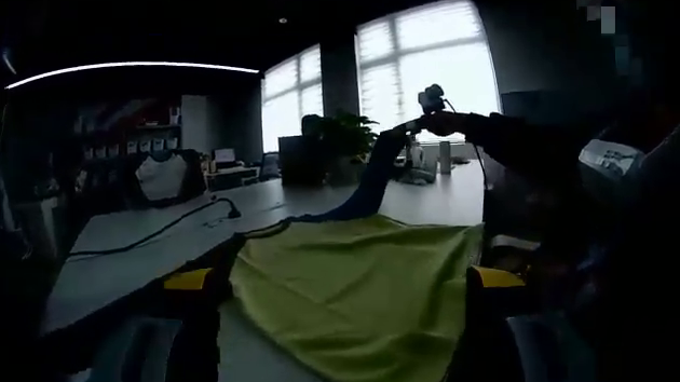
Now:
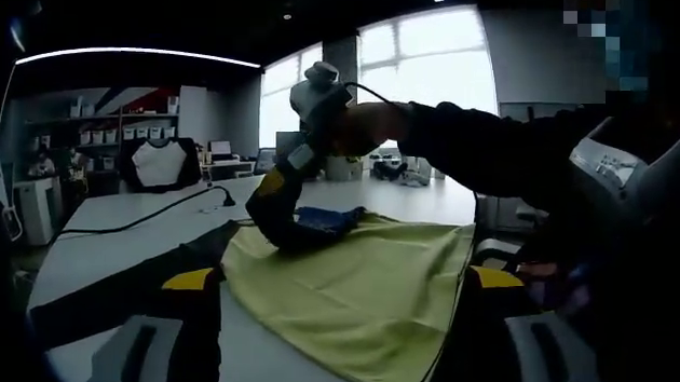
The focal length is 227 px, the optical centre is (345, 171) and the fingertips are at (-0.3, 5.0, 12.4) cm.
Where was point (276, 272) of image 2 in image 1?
[284, 287]
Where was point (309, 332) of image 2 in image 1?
[319, 350]
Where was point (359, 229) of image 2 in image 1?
[368, 235]
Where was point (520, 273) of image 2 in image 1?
[532, 275]
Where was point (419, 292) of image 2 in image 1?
[428, 301]
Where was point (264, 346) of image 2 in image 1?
[275, 367]
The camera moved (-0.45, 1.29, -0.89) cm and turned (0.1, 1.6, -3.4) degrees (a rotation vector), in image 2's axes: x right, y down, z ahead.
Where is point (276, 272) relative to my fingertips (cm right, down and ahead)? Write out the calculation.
Same point in image 1: (284, 287)
Lens distortion: too large to triangulate
Estimated depth ≈ 25.5 cm
Right of the camera ≈ -8.6 cm
Down from the camera ≈ 12.7 cm
From the fingertips = (right, down, depth) − fingertips = (-8.6, 12.7, 25.5) − (-0.3, 5.0, 12.4) = (-8.3, 7.7, 13.1) cm
Is that point where the fingertips would close? no
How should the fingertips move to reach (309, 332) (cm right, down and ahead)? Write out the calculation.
Same point in image 1: (319, 350)
Lens distortion: too large to triangulate
Estimated depth ≈ 15.3 cm
Right of the camera ≈ -3.0 cm
Down from the camera ≈ 13.6 cm
From the fingertips = (right, down, depth) − fingertips = (-3.0, 13.6, 15.3) − (-0.3, 5.0, 12.4) = (-2.7, 8.6, 2.9) cm
Is that point where the fingertips would close? no
